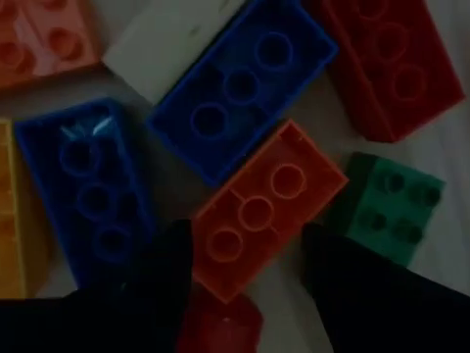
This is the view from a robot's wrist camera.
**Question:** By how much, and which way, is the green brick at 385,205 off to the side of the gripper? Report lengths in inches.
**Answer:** 2.0 inches to the right

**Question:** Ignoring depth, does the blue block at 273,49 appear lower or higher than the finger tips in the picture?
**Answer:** higher

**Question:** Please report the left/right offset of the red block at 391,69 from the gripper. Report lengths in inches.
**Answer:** 2.0 inches to the right

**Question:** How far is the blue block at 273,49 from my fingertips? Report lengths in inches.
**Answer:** 2.4 inches

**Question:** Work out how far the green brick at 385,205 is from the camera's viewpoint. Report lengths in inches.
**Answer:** 4.6 inches

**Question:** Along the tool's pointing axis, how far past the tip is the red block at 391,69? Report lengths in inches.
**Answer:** 0.8 inches

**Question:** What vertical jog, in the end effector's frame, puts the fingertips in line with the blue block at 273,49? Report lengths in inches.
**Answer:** 2.3 inches up

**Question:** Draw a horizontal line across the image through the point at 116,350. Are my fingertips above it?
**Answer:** yes

